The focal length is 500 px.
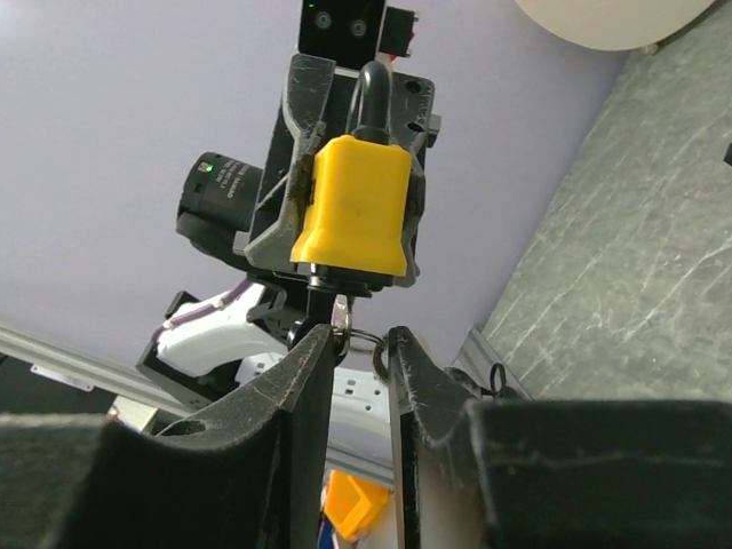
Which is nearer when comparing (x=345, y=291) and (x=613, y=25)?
(x=345, y=291)

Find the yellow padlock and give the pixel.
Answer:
(356,206)

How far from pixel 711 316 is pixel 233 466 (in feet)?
1.486

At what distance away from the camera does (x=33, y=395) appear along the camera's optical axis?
0.911 m

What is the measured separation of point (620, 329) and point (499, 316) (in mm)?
279

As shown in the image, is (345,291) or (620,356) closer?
(345,291)

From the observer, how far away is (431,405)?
8.3cm

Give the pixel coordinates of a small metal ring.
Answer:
(367, 339)

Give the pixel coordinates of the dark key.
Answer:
(319, 300)

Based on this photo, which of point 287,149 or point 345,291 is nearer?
point 345,291

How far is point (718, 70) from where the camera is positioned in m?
0.505

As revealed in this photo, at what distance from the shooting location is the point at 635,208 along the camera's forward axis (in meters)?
0.544

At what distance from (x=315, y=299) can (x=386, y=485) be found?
61.1 cm

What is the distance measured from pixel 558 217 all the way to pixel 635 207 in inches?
6.44

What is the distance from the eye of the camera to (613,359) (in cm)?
48.2

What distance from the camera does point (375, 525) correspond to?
865 millimetres

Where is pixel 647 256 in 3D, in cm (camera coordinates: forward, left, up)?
(49.3, -28.7, 1.8)

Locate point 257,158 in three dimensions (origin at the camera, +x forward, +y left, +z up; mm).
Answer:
(733, 158, 170)

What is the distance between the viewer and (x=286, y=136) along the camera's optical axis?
8.66 inches

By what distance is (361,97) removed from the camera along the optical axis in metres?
0.136
